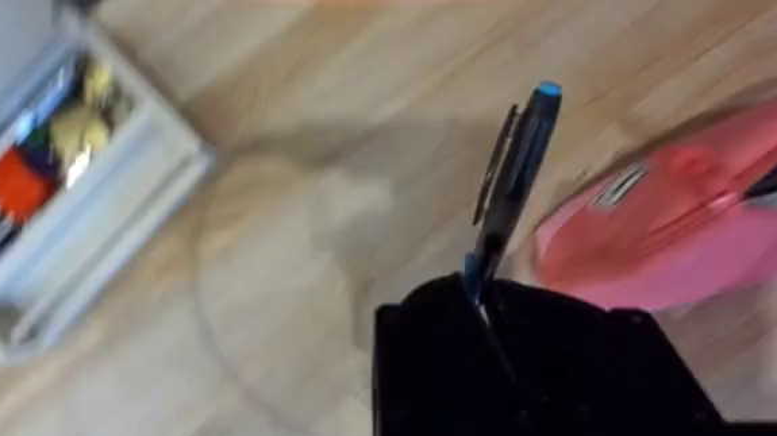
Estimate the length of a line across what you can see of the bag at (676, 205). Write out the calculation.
Real size ~ 9.3 cm
Edge pixels: (655, 150), (710, 294)
Apparent size = sqrt((710 - 655)**2 + (294 - 150)**2) = 154 px
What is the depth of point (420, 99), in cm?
33.7
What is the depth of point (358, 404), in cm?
34.8
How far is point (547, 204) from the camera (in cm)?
34.0
